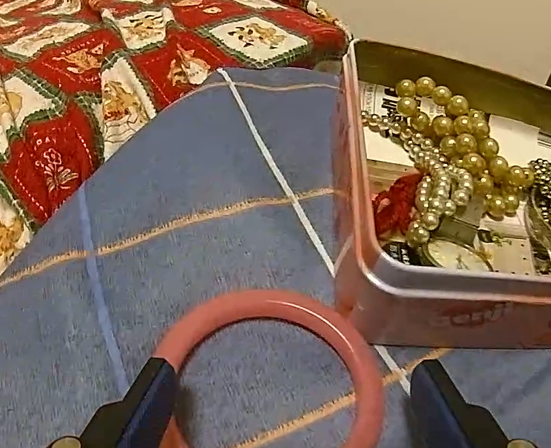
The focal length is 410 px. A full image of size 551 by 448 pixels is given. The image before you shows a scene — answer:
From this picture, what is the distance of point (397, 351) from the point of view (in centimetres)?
14.3

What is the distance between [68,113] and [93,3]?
0.671ft

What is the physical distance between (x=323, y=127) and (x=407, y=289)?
131 millimetres

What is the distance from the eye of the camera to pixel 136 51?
287 mm

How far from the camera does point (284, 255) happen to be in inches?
6.43

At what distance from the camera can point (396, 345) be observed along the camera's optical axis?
5.68 inches

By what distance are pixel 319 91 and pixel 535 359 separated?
0.641 ft

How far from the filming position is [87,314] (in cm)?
13.5

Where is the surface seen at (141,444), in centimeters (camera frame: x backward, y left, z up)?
(-8.2, 3.2, -5.0)

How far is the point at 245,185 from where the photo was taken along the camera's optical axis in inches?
7.28

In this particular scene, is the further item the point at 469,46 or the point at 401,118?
the point at 469,46

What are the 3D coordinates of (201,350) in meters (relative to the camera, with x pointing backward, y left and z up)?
(-0.135, 0.026, -0.043)

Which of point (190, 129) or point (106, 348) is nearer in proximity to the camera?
point (106, 348)

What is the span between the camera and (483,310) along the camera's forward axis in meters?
0.122

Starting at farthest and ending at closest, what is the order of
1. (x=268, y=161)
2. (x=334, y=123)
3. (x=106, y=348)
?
(x=334, y=123)
(x=268, y=161)
(x=106, y=348)

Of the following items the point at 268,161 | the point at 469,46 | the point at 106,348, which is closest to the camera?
the point at 106,348

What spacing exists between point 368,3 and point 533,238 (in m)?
1.207

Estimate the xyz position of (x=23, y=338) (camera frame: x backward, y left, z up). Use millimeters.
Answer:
(-125, 92, -39)

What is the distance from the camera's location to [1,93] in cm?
23.6

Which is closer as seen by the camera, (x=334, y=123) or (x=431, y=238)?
(x=431, y=238)

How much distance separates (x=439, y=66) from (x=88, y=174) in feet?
0.661

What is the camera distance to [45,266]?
14.6 cm

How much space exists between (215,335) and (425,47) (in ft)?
4.233
